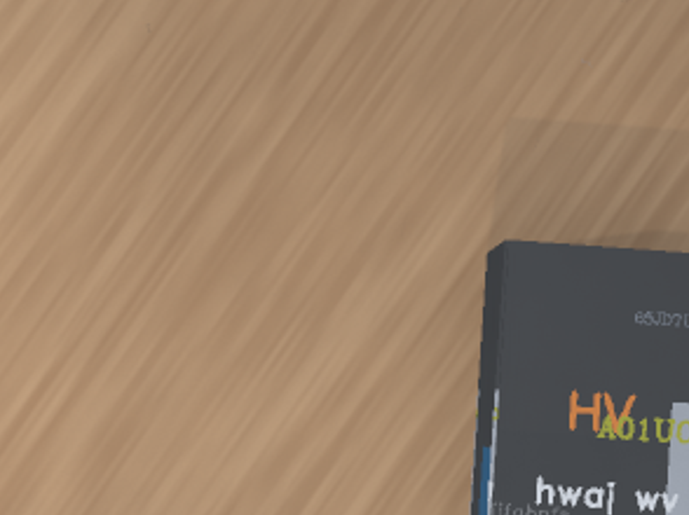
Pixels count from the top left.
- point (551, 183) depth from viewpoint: 0.293 m
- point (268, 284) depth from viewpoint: 0.281 m
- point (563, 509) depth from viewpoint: 0.251 m
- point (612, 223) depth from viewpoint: 0.292 m
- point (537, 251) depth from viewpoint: 0.263 m
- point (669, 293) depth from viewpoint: 0.264 m
